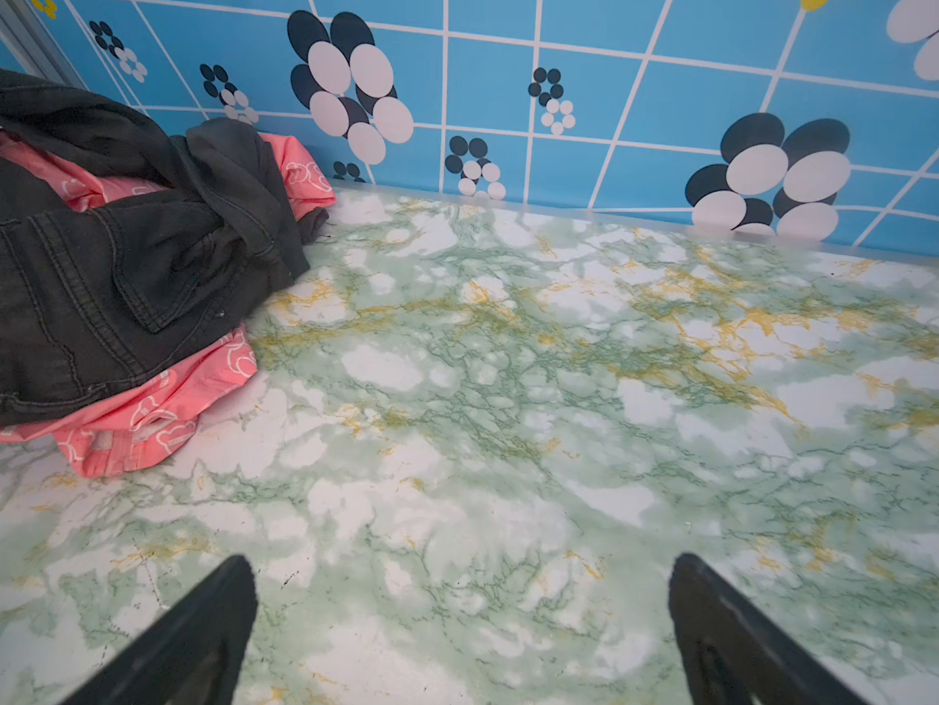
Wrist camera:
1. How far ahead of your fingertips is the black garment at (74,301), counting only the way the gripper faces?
Close to 0.252 meters.
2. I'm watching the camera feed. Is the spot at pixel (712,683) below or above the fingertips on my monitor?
The spot at pixel (712,683) appears below the fingertips in the camera image.
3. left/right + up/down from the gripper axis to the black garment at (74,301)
Move the gripper 0.297 meters to the left and 0.045 meters down.
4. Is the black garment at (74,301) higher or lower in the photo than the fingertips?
In the photo, the black garment at (74,301) appears higher than the fingertips.
